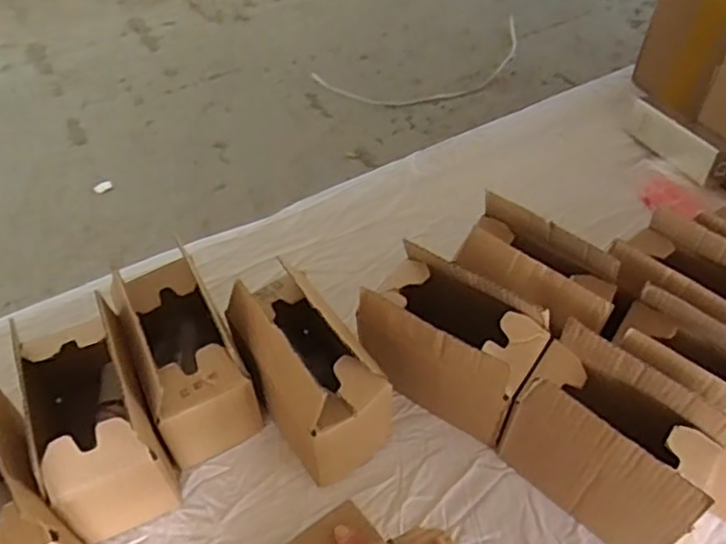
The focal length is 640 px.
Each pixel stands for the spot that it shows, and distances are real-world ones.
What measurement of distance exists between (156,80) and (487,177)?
1.90 m

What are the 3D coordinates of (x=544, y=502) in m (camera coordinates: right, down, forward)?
(0.190, 0.241, 0.664)

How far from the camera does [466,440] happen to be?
2.338 feet

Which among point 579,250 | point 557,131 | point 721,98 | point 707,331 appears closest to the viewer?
point 707,331

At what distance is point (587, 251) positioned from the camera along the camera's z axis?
0.70 meters

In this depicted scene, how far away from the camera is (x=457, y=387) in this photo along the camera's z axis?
657 millimetres

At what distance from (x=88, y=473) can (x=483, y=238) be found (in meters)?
0.45

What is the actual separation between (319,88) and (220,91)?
420mm

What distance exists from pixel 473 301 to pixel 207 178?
65.60 inches

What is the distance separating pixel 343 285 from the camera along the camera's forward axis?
2.962 ft

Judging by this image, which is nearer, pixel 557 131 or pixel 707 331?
pixel 707 331

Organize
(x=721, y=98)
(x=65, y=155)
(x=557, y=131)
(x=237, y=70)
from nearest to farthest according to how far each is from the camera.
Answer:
(x=721, y=98) → (x=557, y=131) → (x=65, y=155) → (x=237, y=70)

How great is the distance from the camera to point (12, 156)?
2.17 meters

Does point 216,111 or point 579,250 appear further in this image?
point 216,111

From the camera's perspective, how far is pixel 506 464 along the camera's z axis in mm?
689

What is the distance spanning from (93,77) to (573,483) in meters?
2.52

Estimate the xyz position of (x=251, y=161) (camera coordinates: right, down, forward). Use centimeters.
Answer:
(-38.0, -37.5, 220.7)

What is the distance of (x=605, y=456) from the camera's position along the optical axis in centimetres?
56.1

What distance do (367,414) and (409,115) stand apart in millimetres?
2068

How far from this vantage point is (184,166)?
220.3 cm

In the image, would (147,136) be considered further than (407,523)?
Yes

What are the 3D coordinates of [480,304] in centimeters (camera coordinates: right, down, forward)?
(11.9, 3.3, 65.0)

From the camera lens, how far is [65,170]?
2141 millimetres
